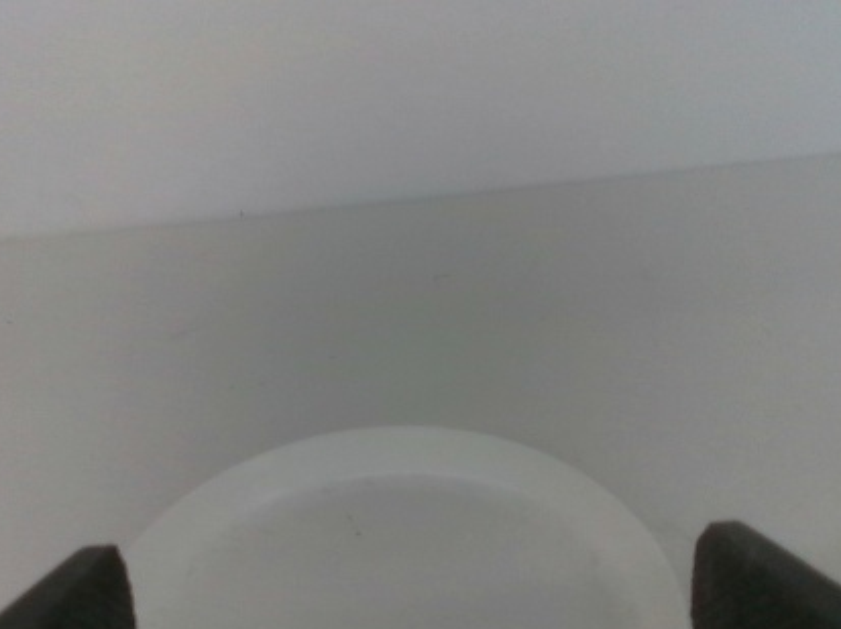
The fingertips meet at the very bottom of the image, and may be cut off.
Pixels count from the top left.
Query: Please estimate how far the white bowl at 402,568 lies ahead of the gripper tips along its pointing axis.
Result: 17.8 cm
